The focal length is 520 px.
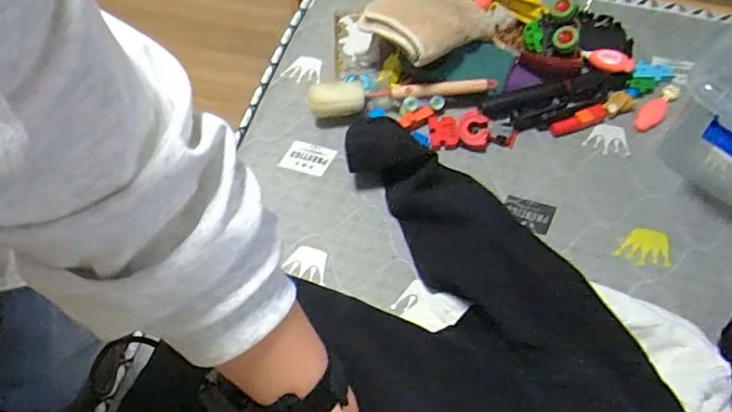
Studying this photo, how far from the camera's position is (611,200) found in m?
0.703

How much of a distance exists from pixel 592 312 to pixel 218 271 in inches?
17.67

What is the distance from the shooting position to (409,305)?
649 mm

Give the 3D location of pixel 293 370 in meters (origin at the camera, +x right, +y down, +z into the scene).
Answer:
(-0.045, 0.102, 0.322)

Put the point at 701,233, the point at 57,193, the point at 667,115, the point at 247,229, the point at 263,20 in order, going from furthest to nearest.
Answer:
1. the point at 263,20
2. the point at 667,115
3. the point at 701,233
4. the point at 247,229
5. the point at 57,193

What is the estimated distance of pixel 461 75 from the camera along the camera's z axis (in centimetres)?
75.7

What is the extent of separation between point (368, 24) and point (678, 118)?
0.463m

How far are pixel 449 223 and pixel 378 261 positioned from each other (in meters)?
0.105

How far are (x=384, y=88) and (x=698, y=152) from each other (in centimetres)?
44.2

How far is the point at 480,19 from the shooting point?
2.425 ft

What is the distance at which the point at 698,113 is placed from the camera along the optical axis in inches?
28.78

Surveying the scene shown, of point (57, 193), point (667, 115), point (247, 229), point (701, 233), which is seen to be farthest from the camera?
point (667, 115)

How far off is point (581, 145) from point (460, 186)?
20.2cm

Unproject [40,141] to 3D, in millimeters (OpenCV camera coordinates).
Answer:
(-120, -24, 192)

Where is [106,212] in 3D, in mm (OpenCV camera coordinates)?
(-110, 3, 220)

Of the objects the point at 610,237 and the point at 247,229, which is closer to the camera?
the point at 247,229

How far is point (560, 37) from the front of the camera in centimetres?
73.1

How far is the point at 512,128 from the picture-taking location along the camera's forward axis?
0.746m

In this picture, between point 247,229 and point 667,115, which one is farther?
point 667,115

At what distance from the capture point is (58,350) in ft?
1.756

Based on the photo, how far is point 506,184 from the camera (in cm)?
71.9

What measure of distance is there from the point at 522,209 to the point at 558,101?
180 mm

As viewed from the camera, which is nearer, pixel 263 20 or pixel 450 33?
pixel 450 33
